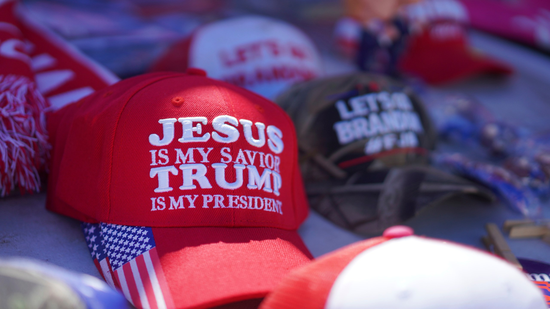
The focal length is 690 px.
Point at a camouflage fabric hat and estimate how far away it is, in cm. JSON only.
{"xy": [368, 150], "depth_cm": 70.4}
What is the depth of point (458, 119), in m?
0.885
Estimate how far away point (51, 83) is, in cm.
72.9
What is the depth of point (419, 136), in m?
0.745
